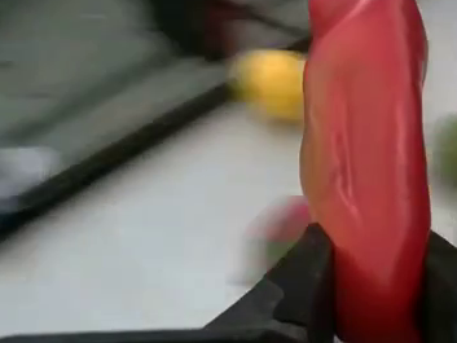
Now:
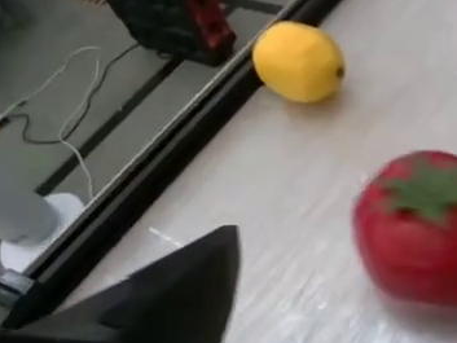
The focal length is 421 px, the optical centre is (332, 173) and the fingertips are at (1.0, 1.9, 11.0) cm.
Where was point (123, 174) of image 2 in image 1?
[93, 144]
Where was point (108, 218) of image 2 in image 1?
[73, 180]
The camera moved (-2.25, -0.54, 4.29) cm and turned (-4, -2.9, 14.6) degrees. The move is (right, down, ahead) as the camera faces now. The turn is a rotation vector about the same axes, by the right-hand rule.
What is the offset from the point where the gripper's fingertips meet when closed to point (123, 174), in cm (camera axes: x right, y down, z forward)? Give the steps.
Same point in image 1: (93, 144)
Lens distortion: small
With the camera's turn undone = (93, 144) rotated by (4, 2.9, -14.6) degrees = (116, 173)
Parallax in x = 116 - 123 = -7 px, too small to triangulate
Depth: about 27.4 cm
Right of the camera = (x - centre x) * depth / focal length = (123 - 332) * 27.4 / 421 = -13.6 cm
Down from the camera = (y - centre y) * depth / focal length = (174 - 173) * 27.4 / 421 = 0.1 cm
From the fingertips = (right, down, depth) - fingertips = (-13.6, 0.1, 27.4) - (1.0, 1.9, 11.0) = (-14.6, -1.8, 16.4) cm
Between the fingers? no
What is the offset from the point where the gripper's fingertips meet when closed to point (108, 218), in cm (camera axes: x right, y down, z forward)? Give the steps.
Same point in image 1: (73, 180)
Lens distortion: small
With the camera's turn undone = (73, 180) rotated by (4, 2.9, -14.6) degrees = (108, 211)
Parallax in y = 211 - 218 = -7 px, too small to triangulate
Depth: about 25.5 cm
Right of the camera = (x - centre x) * depth / focal length = (108 - 332) * 25.5 / 421 = -13.6 cm
Down from the camera = (y - centre y) * depth / focal length = (218 - 173) * 25.5 / 421 = 2.7 cm
From the fingertips = (right, down, depth) - fingertips = (-13.6, 2.7, 25.5) - (1.0, 1.9, 11.0) = (-14.6, 0.8, 14.5) cm
Between the fingers? no
